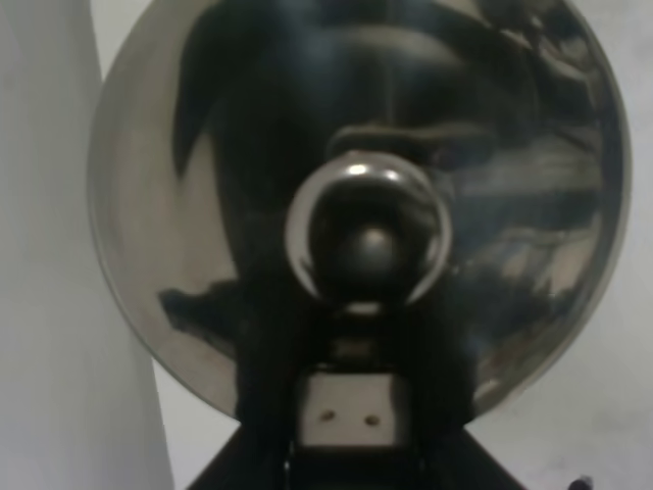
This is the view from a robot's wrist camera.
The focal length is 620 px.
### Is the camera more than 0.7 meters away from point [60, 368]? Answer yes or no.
no

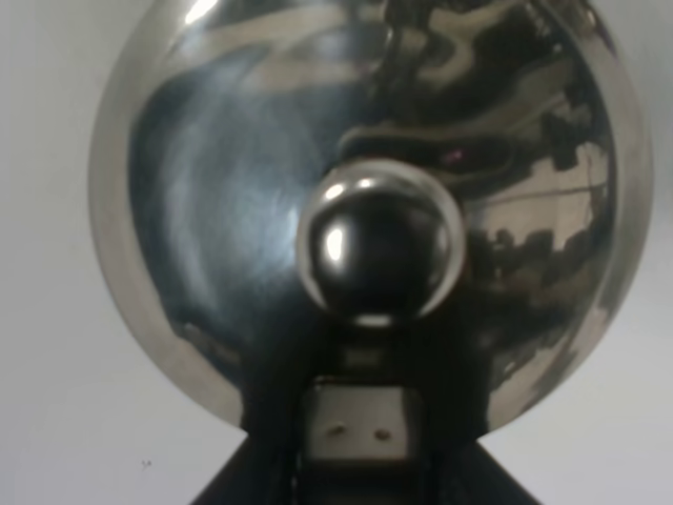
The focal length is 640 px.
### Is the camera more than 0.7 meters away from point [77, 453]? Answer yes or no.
no

